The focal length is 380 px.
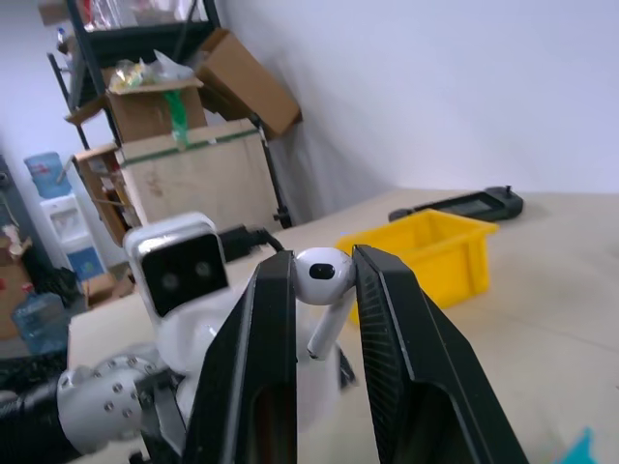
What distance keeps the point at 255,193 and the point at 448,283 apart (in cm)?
90.4

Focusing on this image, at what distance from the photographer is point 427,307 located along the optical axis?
2.77 inches

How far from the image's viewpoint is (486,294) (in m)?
0.431

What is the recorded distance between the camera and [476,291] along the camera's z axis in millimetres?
430

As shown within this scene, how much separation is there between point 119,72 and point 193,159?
1.049 feet

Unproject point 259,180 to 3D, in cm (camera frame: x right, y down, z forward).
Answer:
(-14.6, -16.4, 124.8)

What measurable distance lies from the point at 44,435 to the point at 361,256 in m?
0.252

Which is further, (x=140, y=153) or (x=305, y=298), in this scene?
(x=140, y=153)

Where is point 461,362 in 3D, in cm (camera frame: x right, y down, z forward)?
(2.6, 2.2, 6.2)

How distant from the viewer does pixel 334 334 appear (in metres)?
0.115

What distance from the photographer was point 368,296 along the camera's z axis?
8.3 cm

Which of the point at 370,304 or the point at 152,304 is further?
the point at 152,304

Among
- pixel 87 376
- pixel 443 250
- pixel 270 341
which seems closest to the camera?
pixel 270 341

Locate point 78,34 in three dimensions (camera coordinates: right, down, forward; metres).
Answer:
(-0.644, -0.561, 1.081)

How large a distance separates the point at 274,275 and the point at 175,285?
0.134m

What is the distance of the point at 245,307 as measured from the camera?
0.072 metres

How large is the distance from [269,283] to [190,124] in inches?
45.84

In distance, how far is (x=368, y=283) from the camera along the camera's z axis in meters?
0.083

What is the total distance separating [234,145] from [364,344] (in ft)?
3.844

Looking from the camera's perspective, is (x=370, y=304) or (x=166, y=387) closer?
(x=370, y=304)

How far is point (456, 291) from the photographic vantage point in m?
0.424

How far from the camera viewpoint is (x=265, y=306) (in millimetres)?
70

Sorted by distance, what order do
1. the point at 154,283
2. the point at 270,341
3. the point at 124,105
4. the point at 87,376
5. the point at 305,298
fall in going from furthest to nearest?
the point at 124,105 > the point at 87,376 > the point at 154,283 > the point at 305,298 > the point at 270,341
